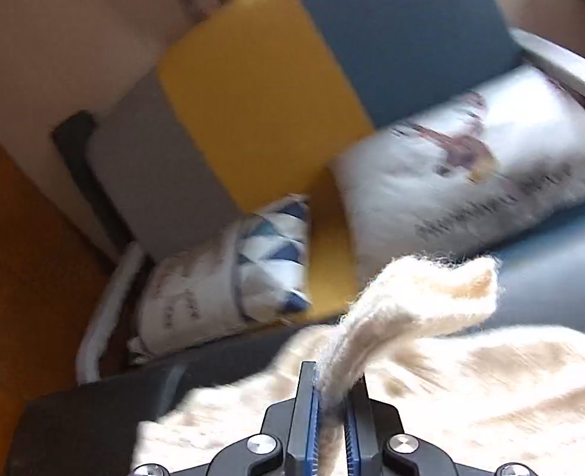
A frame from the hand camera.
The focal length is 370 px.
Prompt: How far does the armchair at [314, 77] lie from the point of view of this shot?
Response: Approximately 72.4 cm.

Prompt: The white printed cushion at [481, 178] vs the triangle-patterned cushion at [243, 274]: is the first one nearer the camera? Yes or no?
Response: yes

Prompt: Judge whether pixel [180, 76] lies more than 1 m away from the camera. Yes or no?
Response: no

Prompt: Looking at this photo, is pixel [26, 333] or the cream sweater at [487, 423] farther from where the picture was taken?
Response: Pixel [26, 333] is farther.

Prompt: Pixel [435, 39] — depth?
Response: Around 62.7 cm.

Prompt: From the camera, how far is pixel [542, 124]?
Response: That's 48.1 cm.

